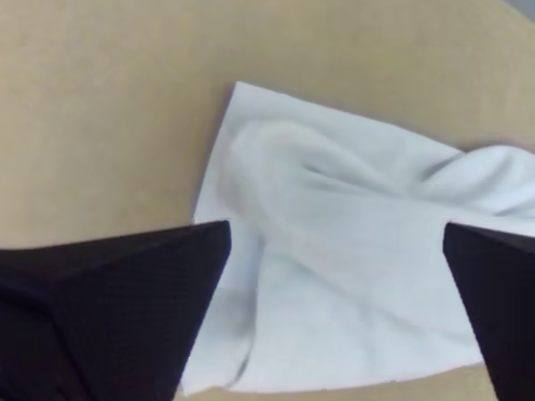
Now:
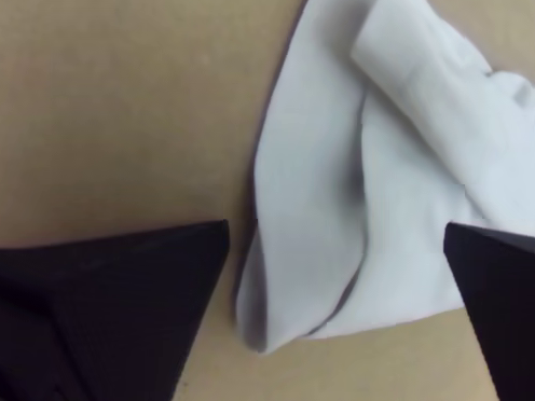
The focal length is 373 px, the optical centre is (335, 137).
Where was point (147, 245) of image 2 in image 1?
on the gripper
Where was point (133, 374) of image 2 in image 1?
on the gripper
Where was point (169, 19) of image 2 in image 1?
[110, 169]
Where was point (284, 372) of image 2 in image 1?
out of view
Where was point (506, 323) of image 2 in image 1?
on the gripper
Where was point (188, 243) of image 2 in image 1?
on the gripper
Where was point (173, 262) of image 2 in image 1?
on the gripper
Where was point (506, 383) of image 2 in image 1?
on the gripper
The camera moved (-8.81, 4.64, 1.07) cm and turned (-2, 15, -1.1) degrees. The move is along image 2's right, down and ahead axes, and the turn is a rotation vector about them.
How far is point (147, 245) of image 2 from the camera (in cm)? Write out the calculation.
Same point in image 1: it moves with the camera, so can't triangulate
Estimated depth ≈ 6.7 cm
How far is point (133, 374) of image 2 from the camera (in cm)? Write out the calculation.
Same point in image 1: it moves with the camera, so can't triangulate
Estimated depth ≈ 5.3 cm
